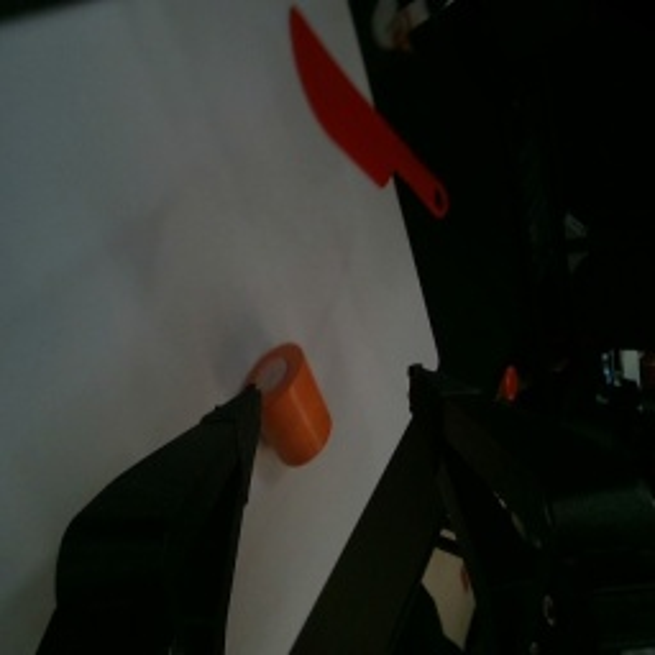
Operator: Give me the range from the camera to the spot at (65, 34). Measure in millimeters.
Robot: 168mm
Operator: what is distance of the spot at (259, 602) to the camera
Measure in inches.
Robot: 9.4in
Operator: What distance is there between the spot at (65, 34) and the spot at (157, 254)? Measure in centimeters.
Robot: 7.7cm
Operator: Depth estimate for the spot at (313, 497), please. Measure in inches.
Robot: 10.6in
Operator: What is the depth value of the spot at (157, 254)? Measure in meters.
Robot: 0.196m
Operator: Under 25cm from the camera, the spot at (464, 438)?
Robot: yes
